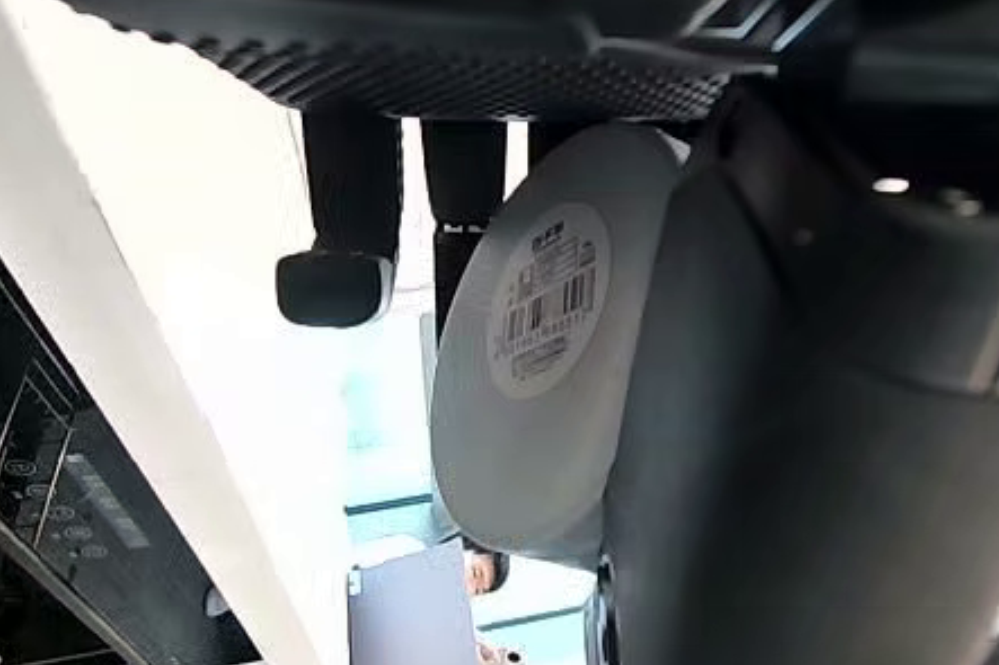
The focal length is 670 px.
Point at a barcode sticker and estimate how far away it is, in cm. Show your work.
Position in the image: (553, 280)
Opposite edges: (516, 398), (580, 206)
Apparent size = sqrt((580 - 516)^2 + (398 - 206)^2) = 202 px
Actual size: about 2.9 cm
Depth = focal length * actual size / apparent size = 670 * 2.9 / 202 = 9.6 cm
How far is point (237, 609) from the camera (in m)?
0.476
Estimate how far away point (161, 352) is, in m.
0.292
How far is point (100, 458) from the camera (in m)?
0.381
